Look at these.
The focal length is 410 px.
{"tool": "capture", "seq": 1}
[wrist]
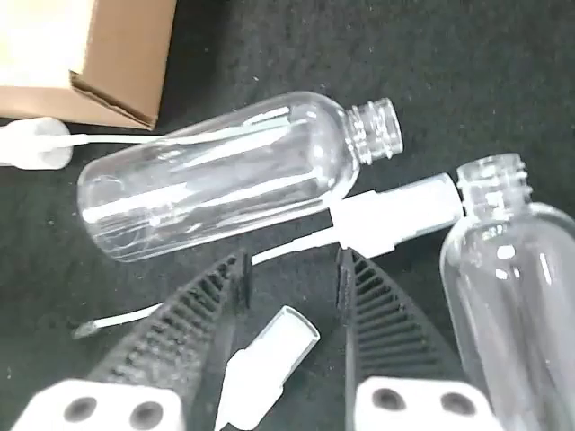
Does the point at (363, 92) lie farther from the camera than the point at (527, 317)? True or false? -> true
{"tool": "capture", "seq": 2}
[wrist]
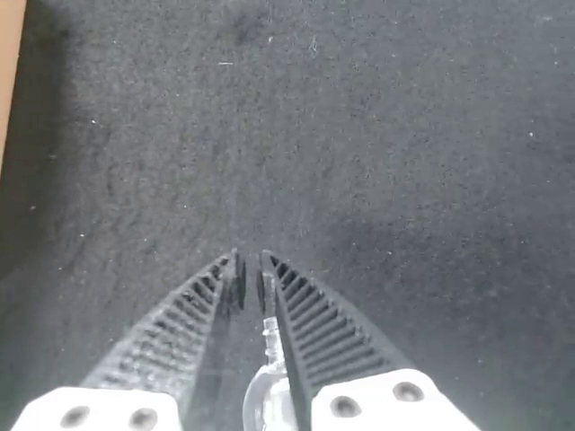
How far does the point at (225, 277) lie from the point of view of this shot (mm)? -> 119 mm
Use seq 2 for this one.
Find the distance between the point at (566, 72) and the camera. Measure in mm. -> 182 mm
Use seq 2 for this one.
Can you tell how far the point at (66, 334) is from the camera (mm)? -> 179 mm
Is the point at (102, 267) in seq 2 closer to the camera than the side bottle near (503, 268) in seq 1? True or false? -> false
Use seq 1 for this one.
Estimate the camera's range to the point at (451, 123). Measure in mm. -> 154 mm
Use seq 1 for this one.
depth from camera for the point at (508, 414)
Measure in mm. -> 117 mm
